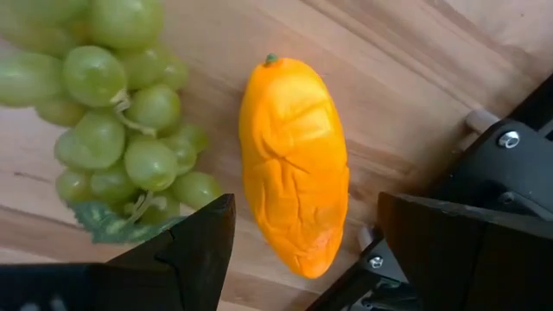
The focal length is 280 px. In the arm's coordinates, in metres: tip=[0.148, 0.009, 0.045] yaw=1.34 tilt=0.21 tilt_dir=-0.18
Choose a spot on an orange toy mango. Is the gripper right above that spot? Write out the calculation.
Orange toy mango: at (294, 164)
Where the gripper would land: (306, 191)
Offset right in the picture ≈ -0.005 m
Offset up in the picture ≈ 0.012 m
Picture right, in the arm's axes = (cos(yaw), sin(yaw)) = (cos(1.34), sin(1.34)) = (0.229, 0.973)
Picture up, in the arm's axes = (-sin(yaw), cos(yaw)) = (-0.973, 0.229)
Move = offset right × picture right + offset up × picture up = -0.005 × (0.229, 0.973) + 0.012 × (-0.973, 0.229) = (-0.013, -0.002) m
Target = tip + move = (0.148, 0.009) + (-0.013, -0.002) = (0.135, 0.007) m
Length of the move = √((-0.013)² + (-0.002)²) = 0.013 m
Lined up (within 0.02 m)? 0.013 < 0.02, so yes
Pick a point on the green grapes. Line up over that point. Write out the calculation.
Green grapes: at (122, 113)
Where the gripper would land: (306, 191)
Offset right in the picture ≈ -0.069 m
Offset up in the picture ≈ 0.032 m
Picture right, in the arm's axes = (cos(yaw), sin(yaw)) = (cos(1.34), sin(1.34)) = (0.229, 0.973)
Picture up, in the arm's axes = (-sin(yaw), cos(yaw)) = (-0.973, 0.229)
Move = offset right × picture right + offset up × picture up = -0.069 × (0.229, 0.973) + 0.032 × (-0.973, 0.229) = (-0.047, -0.060) m
Target = tip + move = (0.148, 0.009) + (-0.047, -0.060) = (0.101, -0.051) m
Length of the move = √((-0.047)² + (-0.060)²) = 0.076 m
Lined up before the move (within 0.02 m)? 0.076 ≥ 0.02, so no
